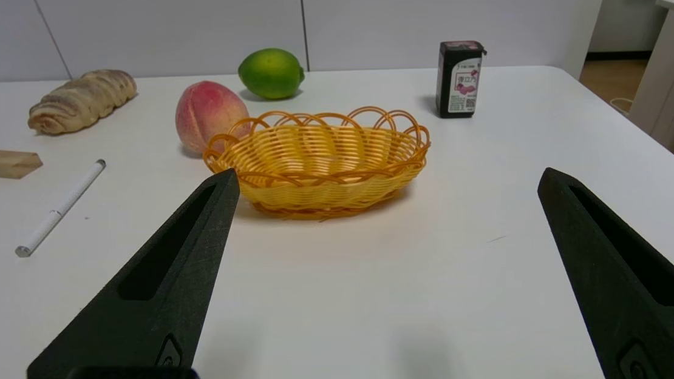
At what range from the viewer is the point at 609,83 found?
239.4cm

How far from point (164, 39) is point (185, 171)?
0.34 m

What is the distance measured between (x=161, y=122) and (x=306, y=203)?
0.31 metres

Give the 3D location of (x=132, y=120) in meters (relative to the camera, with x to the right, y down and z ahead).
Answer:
(-0.267, -0.090, 0.527)

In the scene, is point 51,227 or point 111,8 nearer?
point 51,227

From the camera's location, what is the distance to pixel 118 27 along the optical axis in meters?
0.64

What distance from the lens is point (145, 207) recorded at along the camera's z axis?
14.08 inches

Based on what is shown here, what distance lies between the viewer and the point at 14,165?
40.8 cm

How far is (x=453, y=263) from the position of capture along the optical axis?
277mm

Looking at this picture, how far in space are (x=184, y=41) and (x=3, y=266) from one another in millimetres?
447

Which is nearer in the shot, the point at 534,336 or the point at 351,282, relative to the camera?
the point at 534,336

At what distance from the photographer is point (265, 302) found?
25.8 centimetres

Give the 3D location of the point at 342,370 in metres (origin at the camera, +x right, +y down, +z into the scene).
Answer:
(0.003, 0.099, 0.213)

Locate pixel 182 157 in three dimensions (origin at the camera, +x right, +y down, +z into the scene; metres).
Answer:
(-0.166, -0.034, 0.433)

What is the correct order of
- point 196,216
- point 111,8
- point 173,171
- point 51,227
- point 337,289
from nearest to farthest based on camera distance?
point 196,216 < point 337,289 < point 51,227 < point 173,171 < point 111,8

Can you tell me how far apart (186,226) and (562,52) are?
2.226 ft

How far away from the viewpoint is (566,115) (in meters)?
0.47

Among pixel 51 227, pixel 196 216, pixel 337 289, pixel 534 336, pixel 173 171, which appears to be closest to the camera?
pixel 196 216

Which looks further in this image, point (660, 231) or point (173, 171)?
point (173, 171)

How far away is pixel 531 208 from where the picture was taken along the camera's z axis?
324mm

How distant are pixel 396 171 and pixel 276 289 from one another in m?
0.12

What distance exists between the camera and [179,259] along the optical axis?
0.08 m

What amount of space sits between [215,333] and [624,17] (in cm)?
338.2
